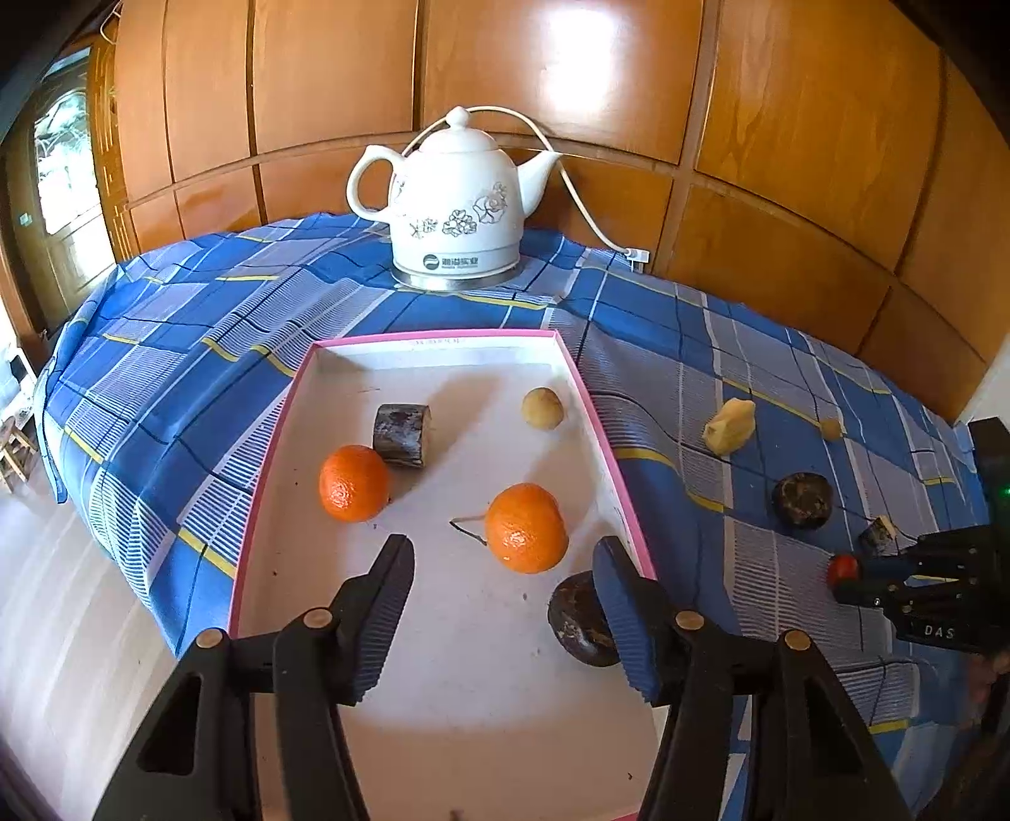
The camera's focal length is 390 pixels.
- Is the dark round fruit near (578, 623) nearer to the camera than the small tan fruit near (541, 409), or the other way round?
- The dark round fruit.
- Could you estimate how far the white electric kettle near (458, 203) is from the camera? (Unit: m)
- 0.319 m.
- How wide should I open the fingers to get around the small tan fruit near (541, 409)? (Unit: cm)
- 2.6 cm.
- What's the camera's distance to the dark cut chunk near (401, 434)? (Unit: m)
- 0.200 m.
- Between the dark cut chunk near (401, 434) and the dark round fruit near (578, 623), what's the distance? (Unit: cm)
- 12.7 cm.
